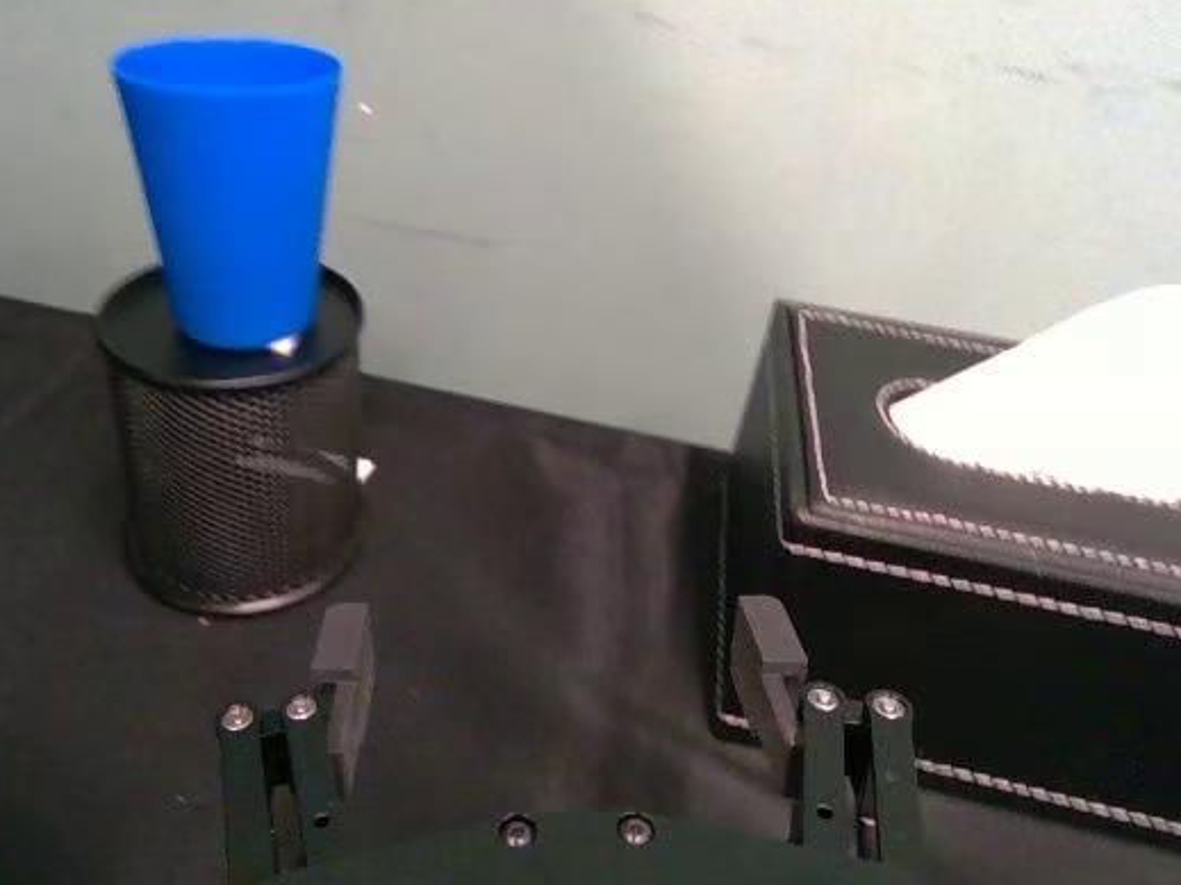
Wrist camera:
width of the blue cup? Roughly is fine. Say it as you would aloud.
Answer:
five centimetres
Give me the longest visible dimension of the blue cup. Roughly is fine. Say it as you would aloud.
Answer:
ten centimetres
